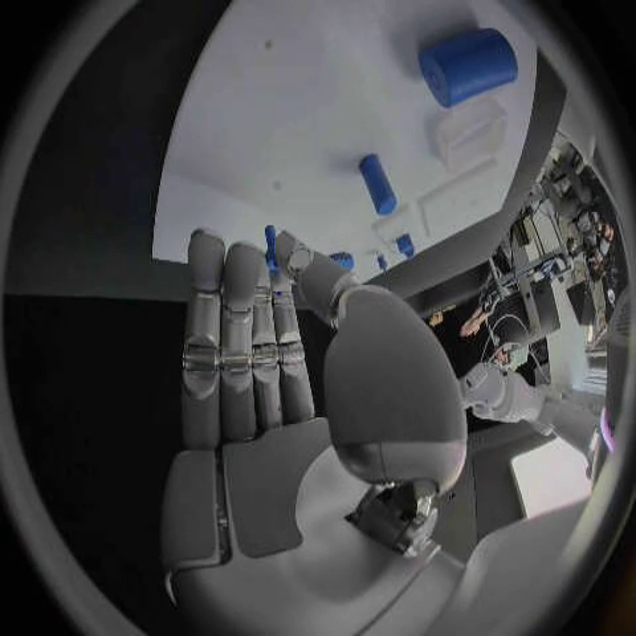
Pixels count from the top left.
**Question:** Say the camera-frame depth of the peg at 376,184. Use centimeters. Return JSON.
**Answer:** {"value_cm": 10.9}

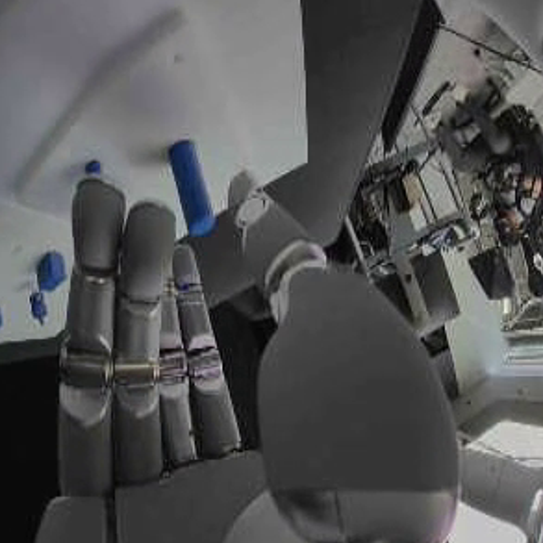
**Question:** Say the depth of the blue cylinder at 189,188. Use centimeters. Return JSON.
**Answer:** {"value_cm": 12.3}

